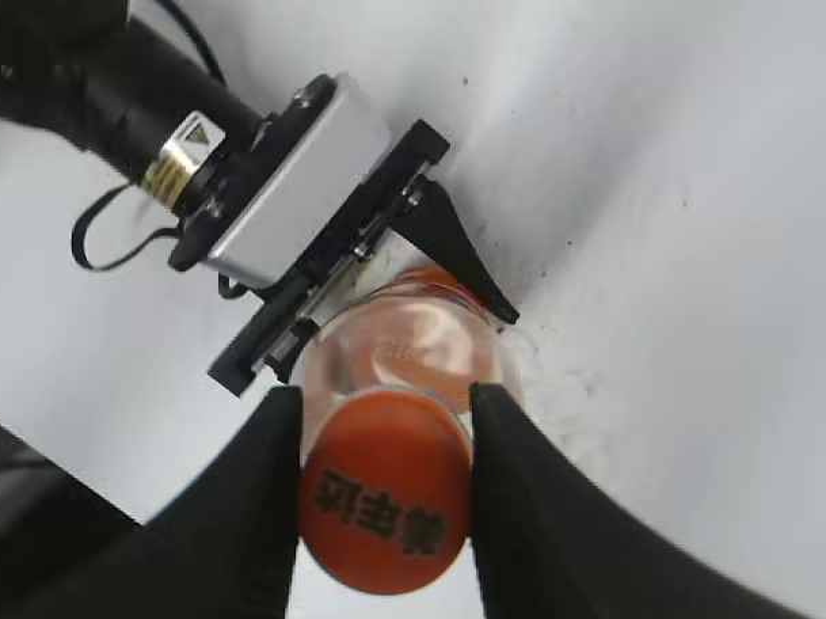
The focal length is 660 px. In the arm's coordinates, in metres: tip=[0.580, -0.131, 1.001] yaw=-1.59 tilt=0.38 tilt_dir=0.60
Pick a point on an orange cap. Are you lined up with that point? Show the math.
Orange cap: at (384, 489)
Spot straight below the gripper: (388, 440)
Error right in the picture ~ 0.003 m
Error up in the picture ~ -0.001 m
Picture right, in the arm's axes = (cos(yaw), sin(yaw)) = (cos(-1.59), sin(-1.59)) = (-0.019, -1.000)
Picture up, in the arm's axes = (-sin(yaw), cos(yaw)) = (1.000, -0.019)
Move = error right * picture right + error up * picture up = 0.003 * (-0.019, -1.000) + (-0.001) * (1.000, -0.019) = (-0.001, -0.003) m
Goal = tip + move = (0.580, -0.131) + (-0.001, -0.003) = (0.579, -0.134) m
Length of the move = sqrt((-0.001)**2 + (-0.003)**2) = 0.003 m
Lined up (within 0.02 m)? 0.003 < 0.02, so yes
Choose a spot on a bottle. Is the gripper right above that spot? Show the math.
Bottle: at (375, 543)
Spot straight below the gripper: (388, 440)
Error right in the picture ~ 0.002 m
Error up in the picture ~ -0.008 m
Picture right, in the arm's axes = (cos(yaw), sin(yaw)) = (cos(-1.59), sin(-1.59)) = (-0.019, -1.000)
Picture up, in the arm's axes = (-sin(yaw), cos(yaw)) = (1.000, -0.019)
Move = error right * picture right + error up * picture up = 0.002 * (-0.019, -1.000) + (-0.008) * (1.000, -0.019) = (-0.008, -0.002) m
Goal = tip + move = (0.580, -0.131) + (-0.008, -0.002) = (0.572, -0.133) m
Length of the move = sqrt((-0.008)**2 + (-0.002)**2) = 0.008 m
Lined up (within 0.02 m)? 0.008 < 0.02, so yes
